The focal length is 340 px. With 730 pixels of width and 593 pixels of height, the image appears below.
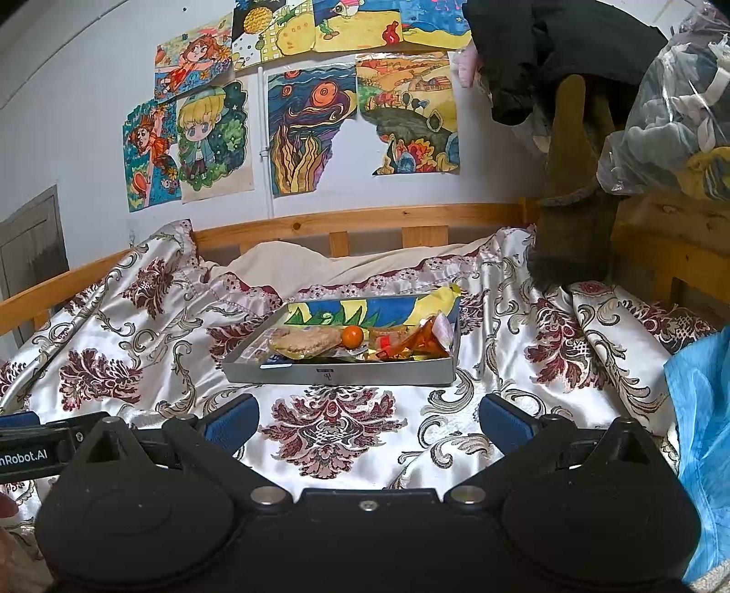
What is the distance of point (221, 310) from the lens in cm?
67.9

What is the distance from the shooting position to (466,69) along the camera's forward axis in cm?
56.3

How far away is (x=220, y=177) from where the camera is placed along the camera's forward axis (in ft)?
2.91

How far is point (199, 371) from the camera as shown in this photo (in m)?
0.51

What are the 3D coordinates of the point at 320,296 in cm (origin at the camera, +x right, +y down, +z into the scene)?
(-10.7, -4.0, 74.2)

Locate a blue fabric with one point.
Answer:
[703, 434]

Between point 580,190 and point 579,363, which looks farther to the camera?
point 580,190

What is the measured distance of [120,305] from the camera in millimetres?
541

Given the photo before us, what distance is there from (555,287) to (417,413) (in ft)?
1.00

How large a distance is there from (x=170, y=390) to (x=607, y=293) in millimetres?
641

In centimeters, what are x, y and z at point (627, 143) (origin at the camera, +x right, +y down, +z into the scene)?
(28.7, -19.0, 26.1)

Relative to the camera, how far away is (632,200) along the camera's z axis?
422 millimetres

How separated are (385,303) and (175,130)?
873 mm

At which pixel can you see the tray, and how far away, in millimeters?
(338, 372), 440 millimeters

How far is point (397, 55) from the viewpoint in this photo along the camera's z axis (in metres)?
0.74

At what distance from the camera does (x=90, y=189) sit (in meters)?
0.91

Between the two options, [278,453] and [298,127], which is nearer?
[278,453]

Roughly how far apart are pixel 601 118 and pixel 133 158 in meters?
1.29

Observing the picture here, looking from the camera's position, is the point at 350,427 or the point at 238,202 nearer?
the point at 350,427

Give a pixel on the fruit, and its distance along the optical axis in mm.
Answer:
[352,336], 506 mm
